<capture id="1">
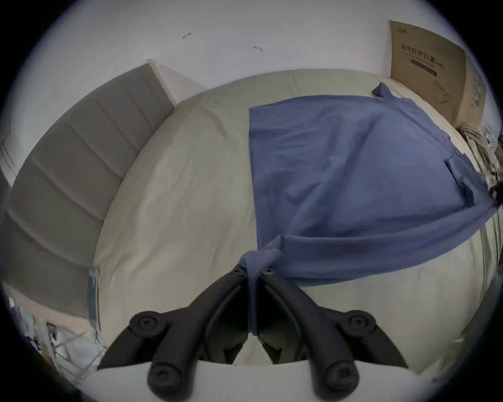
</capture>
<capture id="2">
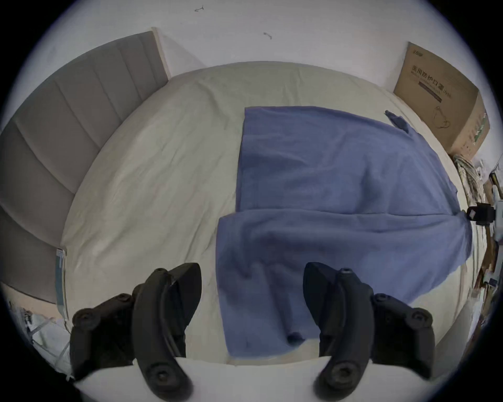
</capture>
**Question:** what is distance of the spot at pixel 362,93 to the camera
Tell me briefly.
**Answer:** The spot at pixel 362,93 sits about 0.365m away.

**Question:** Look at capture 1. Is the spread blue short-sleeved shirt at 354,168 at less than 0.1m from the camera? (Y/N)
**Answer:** N

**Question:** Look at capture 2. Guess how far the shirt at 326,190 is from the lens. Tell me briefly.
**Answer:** 0.169m.

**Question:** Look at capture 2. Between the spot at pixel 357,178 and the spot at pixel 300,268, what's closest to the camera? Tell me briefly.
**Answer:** The spot at pixel 300,268.

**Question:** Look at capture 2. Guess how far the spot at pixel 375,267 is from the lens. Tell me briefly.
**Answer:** Roughly 0.119m.

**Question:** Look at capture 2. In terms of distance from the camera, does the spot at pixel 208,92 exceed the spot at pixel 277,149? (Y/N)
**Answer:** Y

